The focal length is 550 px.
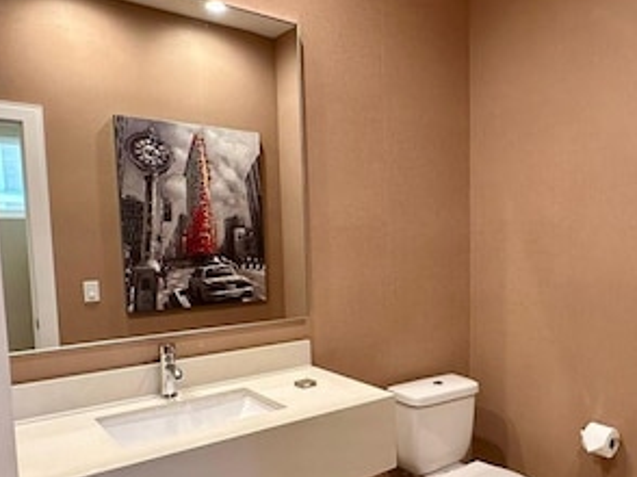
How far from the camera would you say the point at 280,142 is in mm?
2152

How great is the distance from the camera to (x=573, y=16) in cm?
206

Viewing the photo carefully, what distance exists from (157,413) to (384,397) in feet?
2.24

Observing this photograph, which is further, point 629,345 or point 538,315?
point 538,315

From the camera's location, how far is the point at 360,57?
229cm

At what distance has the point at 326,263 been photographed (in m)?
2.21

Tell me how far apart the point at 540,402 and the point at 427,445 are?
533 millimetres

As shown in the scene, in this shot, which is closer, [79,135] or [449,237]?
[79,135]

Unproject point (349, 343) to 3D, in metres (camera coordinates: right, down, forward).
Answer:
(0.15, 0.43, 2.25)

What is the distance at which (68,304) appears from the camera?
1856 millimetres

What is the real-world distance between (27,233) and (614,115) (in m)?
1.91

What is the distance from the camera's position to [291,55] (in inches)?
84.7

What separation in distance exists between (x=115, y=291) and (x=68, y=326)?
0.16 metres

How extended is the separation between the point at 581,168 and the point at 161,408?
169 centimetres

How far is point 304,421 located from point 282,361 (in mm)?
565

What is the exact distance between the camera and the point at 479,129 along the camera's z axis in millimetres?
2497

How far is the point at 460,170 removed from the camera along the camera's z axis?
2521 mm

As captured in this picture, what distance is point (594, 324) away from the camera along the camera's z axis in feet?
6.44

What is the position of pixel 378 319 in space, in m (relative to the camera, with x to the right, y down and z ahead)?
(0.27, 0.35, 2.31)

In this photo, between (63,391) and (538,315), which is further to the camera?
(538,315)

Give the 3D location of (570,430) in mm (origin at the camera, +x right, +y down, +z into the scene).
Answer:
(1035, 793, 2045)
